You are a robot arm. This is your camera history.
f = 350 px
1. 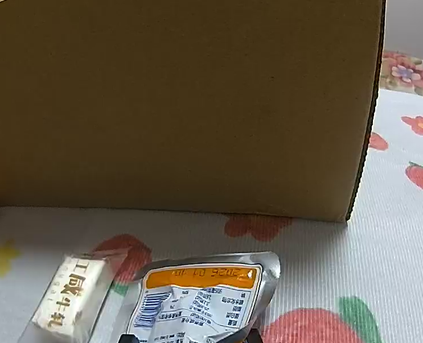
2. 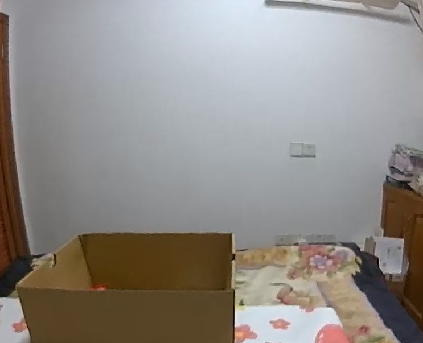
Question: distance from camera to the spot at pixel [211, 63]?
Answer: 217.3 cm

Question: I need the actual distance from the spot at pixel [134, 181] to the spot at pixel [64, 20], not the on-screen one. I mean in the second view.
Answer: 127.0 cm

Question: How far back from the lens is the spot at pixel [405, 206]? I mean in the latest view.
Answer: 189.5 cm

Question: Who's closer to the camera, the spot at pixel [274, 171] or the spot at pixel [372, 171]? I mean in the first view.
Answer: the spot at pixel [274, 171]

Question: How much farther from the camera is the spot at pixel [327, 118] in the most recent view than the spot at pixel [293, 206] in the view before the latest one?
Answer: 202.8 cm

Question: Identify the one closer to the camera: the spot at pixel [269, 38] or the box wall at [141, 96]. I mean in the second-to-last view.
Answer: the spot at pixel [269, 38]

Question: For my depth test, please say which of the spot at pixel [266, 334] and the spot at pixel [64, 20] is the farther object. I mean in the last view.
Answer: the spot at pixel [64, 20]

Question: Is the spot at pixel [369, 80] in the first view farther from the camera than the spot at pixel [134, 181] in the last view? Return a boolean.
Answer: false

